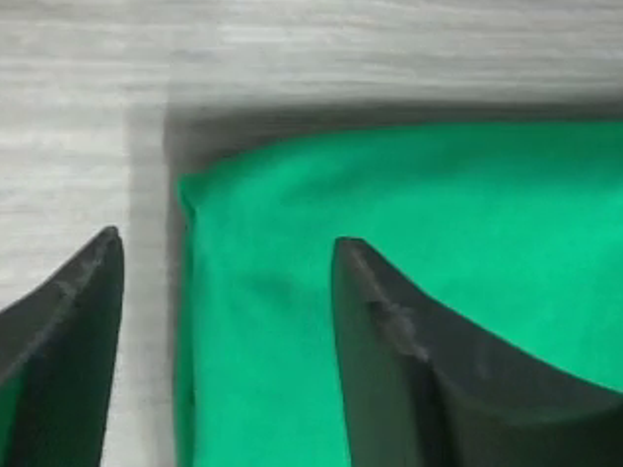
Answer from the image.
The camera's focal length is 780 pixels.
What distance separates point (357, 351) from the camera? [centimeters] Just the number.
11.8

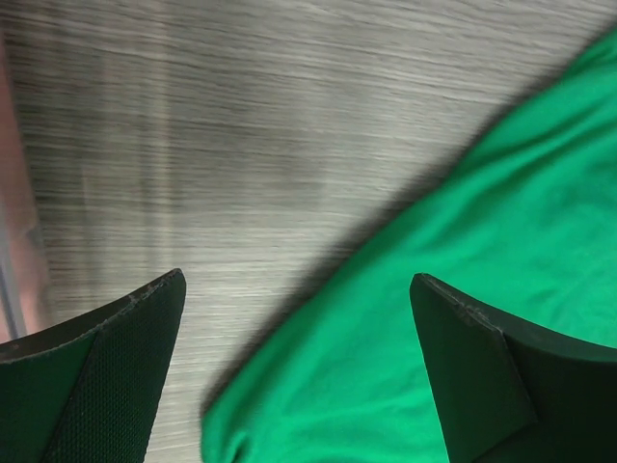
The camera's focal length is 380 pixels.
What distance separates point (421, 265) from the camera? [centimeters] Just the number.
20.4

